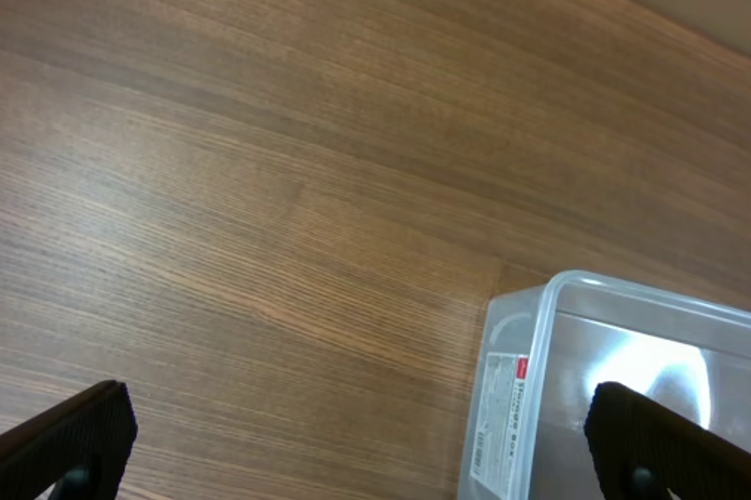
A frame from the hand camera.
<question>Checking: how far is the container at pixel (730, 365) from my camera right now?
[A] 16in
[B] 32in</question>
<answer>[A]</answer>
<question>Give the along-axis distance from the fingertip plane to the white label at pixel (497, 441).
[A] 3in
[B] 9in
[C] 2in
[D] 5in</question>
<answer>[D]</answer>
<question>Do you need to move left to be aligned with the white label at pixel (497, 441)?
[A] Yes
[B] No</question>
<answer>[B]</answer>
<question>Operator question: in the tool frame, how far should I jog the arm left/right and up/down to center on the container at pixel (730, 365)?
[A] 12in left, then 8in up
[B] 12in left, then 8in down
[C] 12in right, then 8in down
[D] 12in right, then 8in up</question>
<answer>[C]</answer>
